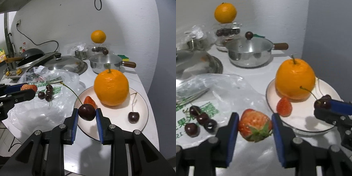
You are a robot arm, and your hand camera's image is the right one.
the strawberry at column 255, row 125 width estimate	3.1 cm
